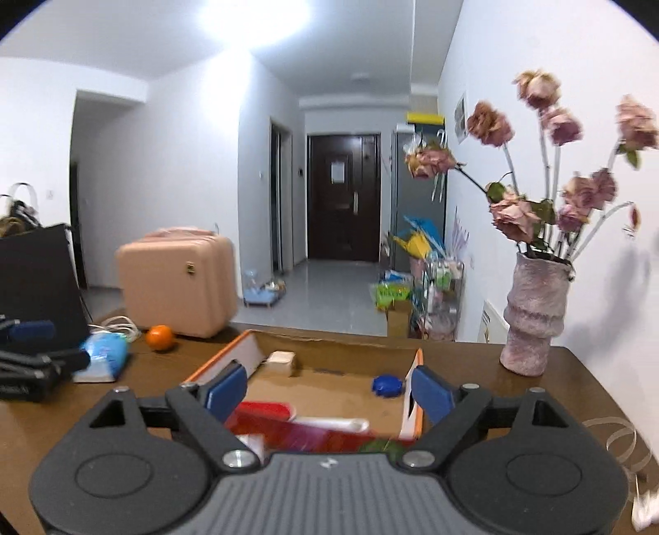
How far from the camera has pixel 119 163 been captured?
112.47 inches

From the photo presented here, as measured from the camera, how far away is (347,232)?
190.56 inches

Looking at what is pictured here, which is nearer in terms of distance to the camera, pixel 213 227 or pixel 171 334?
pixel 171 334

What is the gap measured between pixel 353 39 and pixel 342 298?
9.146 feet

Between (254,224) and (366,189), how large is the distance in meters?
2.135

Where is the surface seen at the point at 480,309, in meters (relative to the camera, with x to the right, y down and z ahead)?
(0.826, 0.082, 1.551)

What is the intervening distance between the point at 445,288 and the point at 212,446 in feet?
6.882

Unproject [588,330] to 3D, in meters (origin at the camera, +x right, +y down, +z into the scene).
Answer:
(0.620, 0.086, 0.542)

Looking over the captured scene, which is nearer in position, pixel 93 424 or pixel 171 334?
pixel 93 424

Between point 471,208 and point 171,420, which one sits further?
point 471,208

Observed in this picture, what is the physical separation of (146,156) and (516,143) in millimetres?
3506

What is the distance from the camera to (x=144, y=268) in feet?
2.122

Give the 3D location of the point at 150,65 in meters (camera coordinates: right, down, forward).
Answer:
(-1.930, -2.462, 2.151)

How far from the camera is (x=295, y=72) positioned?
304.3 centimetres

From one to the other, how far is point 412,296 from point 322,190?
2.730 metres

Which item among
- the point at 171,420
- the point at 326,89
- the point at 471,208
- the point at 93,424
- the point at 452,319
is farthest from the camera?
the point at 326,89

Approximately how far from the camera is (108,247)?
3.223m

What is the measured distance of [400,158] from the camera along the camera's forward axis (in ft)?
9.149

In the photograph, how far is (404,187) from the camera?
2.867 meters

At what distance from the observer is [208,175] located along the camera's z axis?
2.718 metres

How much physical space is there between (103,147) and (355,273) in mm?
3969

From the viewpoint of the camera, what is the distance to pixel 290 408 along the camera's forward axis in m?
0.428

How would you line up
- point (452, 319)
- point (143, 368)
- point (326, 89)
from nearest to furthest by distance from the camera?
point (143, 368)
point (452, 319)
point (326, 89)
